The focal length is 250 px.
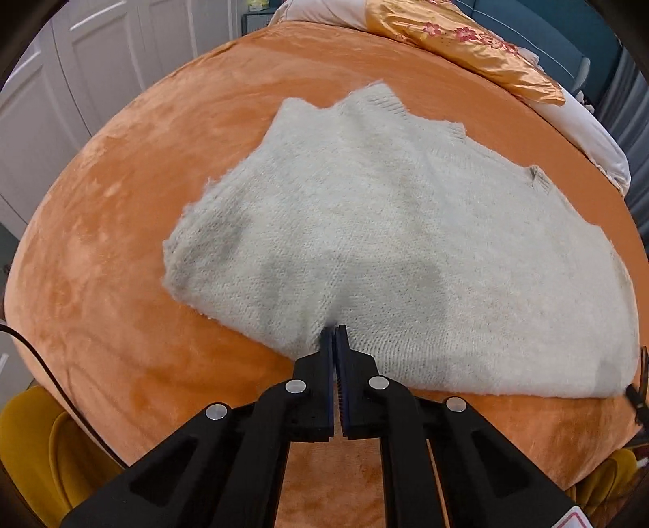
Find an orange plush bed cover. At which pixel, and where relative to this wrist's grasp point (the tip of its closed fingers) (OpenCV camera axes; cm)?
(122, 252), offset (-14.7, -4.9, 0.5)

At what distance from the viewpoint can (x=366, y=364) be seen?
0.09 m

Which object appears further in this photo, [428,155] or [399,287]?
[428,155]

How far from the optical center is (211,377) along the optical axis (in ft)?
0.38

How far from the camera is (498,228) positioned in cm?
17.7

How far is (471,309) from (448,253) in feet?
0.13

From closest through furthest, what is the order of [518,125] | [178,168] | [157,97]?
[178,168], [157,97], [518,125]

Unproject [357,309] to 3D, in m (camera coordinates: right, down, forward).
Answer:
(0.016, 0.020, 0.130)

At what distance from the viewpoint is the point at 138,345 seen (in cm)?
11.3

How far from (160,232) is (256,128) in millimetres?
135

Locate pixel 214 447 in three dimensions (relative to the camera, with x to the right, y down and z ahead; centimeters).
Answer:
(-3.1, 4.8, 5.1)

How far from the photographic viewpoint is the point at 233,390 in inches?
4.49

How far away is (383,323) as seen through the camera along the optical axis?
5.11 inches

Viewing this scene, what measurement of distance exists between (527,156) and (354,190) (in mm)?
360

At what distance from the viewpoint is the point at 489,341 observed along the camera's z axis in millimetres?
131

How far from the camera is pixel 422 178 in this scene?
0.586ft

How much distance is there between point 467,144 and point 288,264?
254mm

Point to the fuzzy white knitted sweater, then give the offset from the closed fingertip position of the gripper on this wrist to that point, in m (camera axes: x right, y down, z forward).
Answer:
[365, 228], offset (0.024, -0.062, 0.022)

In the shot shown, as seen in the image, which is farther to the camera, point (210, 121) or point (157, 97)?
point (157, 97)
